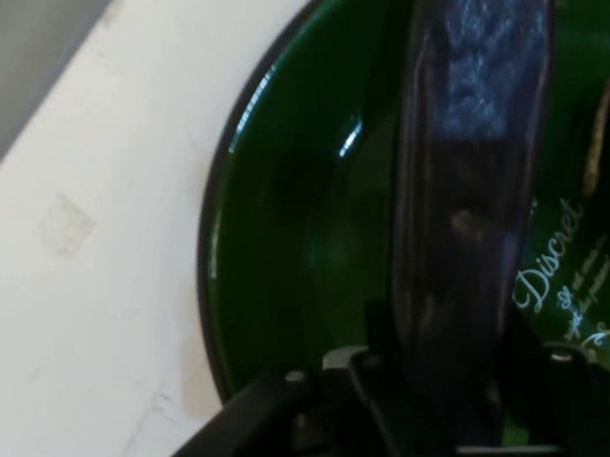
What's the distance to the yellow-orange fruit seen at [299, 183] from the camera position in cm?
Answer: The camera can't see the yellow-orange fruit from here.
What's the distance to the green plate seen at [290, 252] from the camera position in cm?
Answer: 23.4 cm
